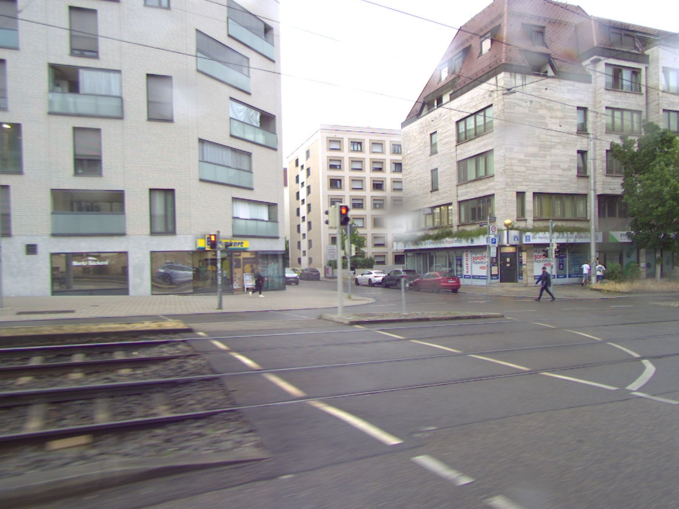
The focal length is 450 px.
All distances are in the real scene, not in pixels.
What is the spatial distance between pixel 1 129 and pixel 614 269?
127 ft

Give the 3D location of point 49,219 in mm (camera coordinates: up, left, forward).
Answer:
(1613, 14053, 20854)

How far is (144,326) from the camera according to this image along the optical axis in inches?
359

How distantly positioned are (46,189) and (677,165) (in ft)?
120

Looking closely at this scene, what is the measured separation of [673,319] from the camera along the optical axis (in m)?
13.2

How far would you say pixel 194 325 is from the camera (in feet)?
30.0

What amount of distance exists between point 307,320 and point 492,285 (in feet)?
71.5

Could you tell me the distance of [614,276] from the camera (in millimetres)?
31155

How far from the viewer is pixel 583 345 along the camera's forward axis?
28.9ft

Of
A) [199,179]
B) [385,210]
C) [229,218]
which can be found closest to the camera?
[199,179]

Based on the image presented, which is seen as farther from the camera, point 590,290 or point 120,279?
point 590,290

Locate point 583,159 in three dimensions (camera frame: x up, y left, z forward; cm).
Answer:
(694, -1853, 3532)

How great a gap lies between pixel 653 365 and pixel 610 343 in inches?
70.9

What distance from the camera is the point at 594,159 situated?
3526 centimetres

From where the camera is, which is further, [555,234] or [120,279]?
[555,234]

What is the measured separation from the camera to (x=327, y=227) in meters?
66.1

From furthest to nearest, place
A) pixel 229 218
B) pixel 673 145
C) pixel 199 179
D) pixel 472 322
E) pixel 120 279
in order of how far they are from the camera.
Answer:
1. pixel 673 145
2. pixel 229 218
3. pixel 199 179
4. pixel 120 279
5. pixel 472 322

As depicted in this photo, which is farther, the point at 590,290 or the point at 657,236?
the point at 657,236

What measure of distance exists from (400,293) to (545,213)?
2430cm

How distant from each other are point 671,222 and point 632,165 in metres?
4.58

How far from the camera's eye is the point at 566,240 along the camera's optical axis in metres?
33.9

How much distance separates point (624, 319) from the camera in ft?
41.9

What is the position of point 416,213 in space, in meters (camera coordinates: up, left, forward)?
(3.74, -7.19, 42.82)
